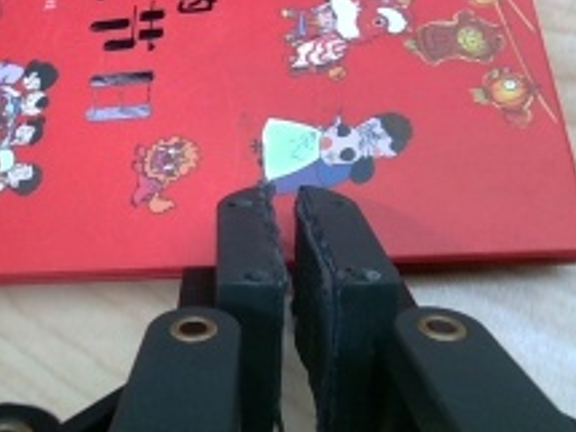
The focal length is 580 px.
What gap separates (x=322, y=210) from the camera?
0.283ft

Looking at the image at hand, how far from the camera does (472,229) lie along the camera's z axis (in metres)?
0.110

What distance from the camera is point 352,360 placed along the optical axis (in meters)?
0.072

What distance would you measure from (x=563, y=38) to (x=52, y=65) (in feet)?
0.382

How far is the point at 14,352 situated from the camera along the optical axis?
0.383ft

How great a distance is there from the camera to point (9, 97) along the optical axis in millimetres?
128

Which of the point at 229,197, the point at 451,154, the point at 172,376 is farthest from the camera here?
the point at 451,154

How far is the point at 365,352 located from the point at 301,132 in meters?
0.059

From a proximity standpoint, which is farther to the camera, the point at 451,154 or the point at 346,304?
the point at 451,154

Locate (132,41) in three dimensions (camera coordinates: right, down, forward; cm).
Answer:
(-3.6, -4.0, 13.1)

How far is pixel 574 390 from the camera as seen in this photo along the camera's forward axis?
0.352 ft

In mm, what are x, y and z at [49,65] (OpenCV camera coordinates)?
(-56, -35, 131)

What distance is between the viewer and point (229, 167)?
10.5cm

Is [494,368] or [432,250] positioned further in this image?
[432,250]

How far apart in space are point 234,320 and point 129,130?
6.1 centimetres

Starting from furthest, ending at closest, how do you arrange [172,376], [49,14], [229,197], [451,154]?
[49,14]
[451,154]
[229,197]
[172,376]

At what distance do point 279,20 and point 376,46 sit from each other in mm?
23

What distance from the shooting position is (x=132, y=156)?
4.15 inches

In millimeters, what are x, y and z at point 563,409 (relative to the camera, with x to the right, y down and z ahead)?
(48, 34, 108)

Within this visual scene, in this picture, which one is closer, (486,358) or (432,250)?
(486,358)

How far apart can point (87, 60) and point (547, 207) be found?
10.2 centimetres

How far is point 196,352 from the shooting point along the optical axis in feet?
0.204

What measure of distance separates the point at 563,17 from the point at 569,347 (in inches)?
2.94
